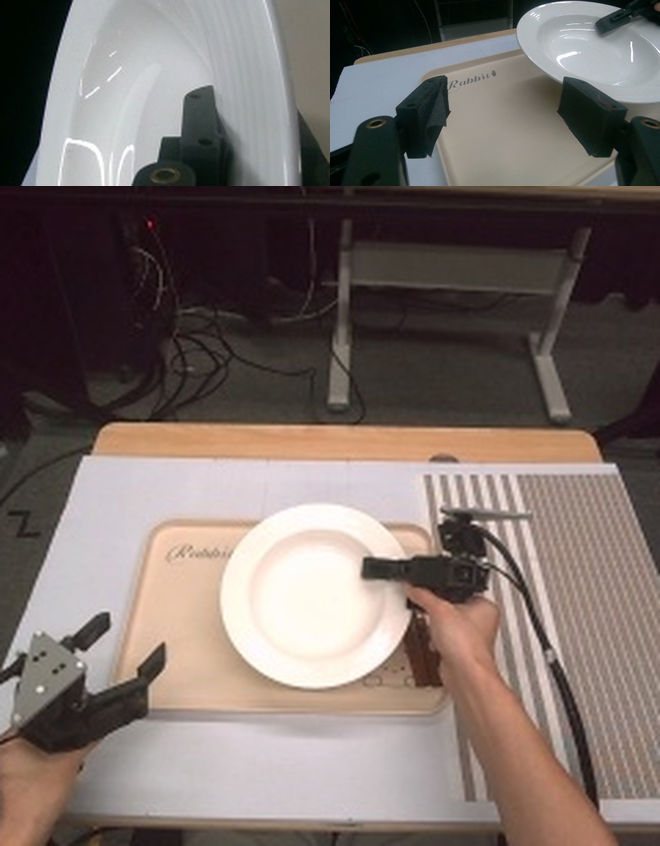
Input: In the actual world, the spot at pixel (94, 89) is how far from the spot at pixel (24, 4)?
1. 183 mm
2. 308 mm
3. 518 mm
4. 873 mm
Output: 4.
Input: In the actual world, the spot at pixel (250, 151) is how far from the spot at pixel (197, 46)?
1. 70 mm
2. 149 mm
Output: 1.
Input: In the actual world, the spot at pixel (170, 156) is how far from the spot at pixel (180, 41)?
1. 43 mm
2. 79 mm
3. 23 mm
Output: 2.
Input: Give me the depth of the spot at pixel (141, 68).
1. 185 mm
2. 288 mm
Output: 1.
